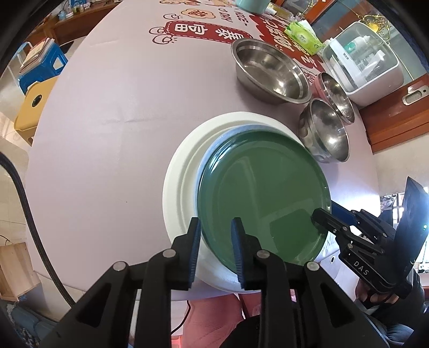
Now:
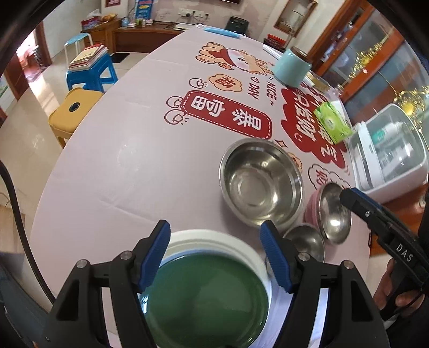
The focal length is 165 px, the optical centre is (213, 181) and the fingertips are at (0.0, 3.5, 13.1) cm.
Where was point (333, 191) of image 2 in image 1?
[329, 80]
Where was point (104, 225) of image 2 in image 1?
[115, 150]
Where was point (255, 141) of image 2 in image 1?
[251, 39]
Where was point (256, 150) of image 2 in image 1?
[254, 48]
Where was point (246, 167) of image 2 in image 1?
[249, 64]
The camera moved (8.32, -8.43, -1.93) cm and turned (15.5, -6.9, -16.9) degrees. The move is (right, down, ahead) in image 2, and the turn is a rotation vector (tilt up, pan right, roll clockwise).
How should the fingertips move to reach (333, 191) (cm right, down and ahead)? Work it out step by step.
Same point in image 1: (329, 80)
Lens distortion: too large to triangulate
Depth by eye ≈ 25.9 cm
Right of the camera ≈ 23.1 cm
Down from the camera ≈ 1.9 cm
From the fingertips = (right, down, depth) - fingertips = (23.1, 1.9, 25.9) - (0.0, 3.5, 13.1) = (23.1, -1.6, 12.8) cm
Would the fingertips close on that exact spot? no
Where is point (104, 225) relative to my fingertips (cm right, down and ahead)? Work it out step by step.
Same point in image 1: (115, 150)
Lens distortion: too large to triangulate
Depth by eye ≈ 20.2 cm
Right of the camera ≈ -16.4 cm
Down from the camera ≈ 6.6 cm
From the fingertips = (right, down, depth) - fingertips = (-16.4, 6.6, 20.2) - (0.0, 3.5, 13.1) = (-16.4, 3.1, 7.1) cm
Would the fingertips close on that exact spot? no
